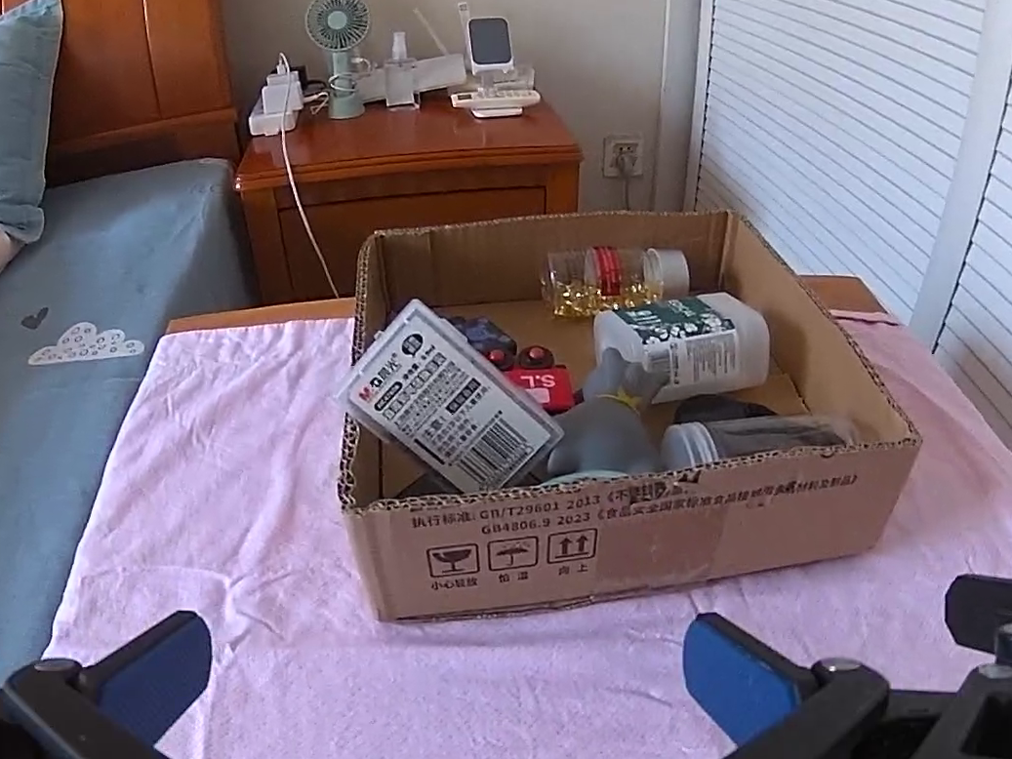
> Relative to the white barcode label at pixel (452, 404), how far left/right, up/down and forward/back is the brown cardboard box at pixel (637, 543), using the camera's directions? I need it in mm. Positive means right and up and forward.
+77, -58, -13
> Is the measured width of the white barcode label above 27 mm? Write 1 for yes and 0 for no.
1
